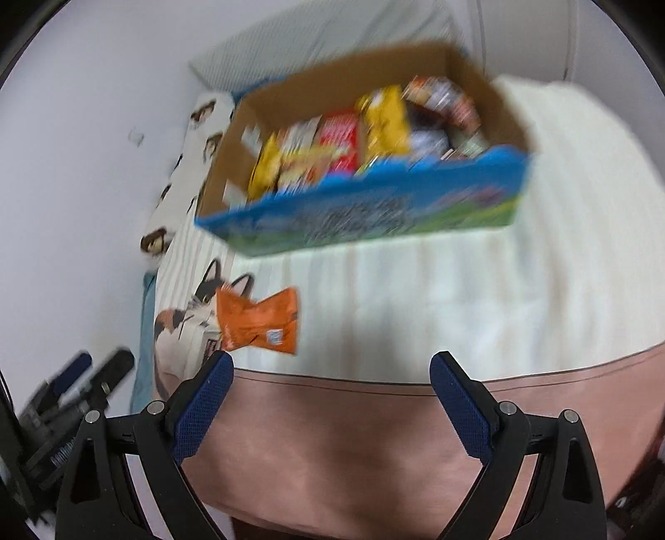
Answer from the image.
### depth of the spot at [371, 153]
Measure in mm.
310 millimetres.

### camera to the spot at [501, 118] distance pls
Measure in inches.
7.4 inches.

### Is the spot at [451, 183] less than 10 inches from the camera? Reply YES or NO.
YES.

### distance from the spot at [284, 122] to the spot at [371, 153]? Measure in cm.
20.8 centimetres.

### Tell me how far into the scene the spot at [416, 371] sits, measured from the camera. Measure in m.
0.234 metres.

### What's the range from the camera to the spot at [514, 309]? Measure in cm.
20.5 centimetres.

